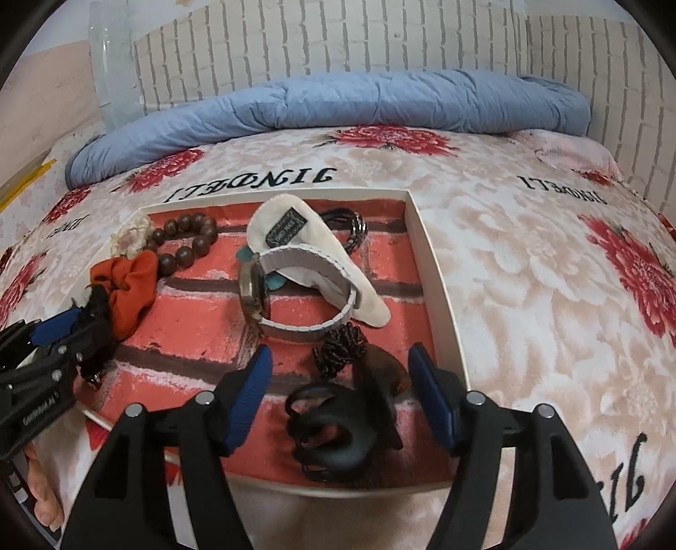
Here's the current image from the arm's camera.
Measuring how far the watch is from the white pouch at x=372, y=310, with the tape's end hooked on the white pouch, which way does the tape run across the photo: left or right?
Left

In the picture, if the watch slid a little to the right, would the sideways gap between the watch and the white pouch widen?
No

